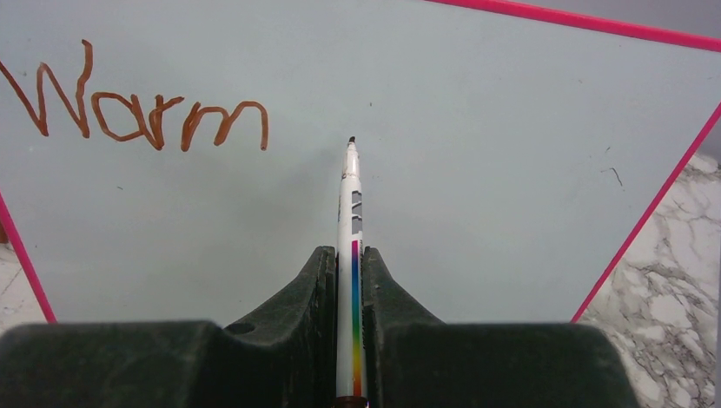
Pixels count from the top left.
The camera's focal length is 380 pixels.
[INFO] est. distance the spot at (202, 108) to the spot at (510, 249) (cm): 22.4
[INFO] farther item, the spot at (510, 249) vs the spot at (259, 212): spot at (510, 249)
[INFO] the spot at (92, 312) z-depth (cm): 26.9
